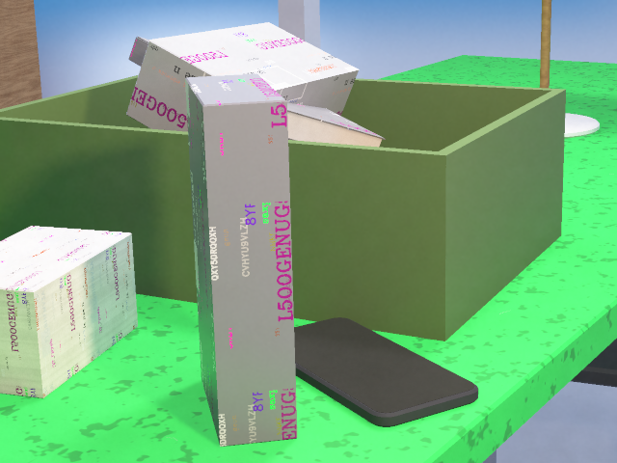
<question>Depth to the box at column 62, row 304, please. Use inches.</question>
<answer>The depth is 27.7 in.</answer>
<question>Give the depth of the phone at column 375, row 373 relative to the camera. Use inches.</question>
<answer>Estimated at 27.3 in.</answer>
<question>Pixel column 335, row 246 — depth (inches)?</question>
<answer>Looks like 30.8 in.</answer>
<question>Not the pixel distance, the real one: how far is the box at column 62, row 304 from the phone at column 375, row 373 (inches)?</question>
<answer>Looks like 7.4 in.</answer>
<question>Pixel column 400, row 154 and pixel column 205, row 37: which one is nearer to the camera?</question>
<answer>Pixel column 400, row 154, I think.</answer>
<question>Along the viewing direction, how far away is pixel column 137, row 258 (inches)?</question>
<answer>Around 33.9 in.</answer>
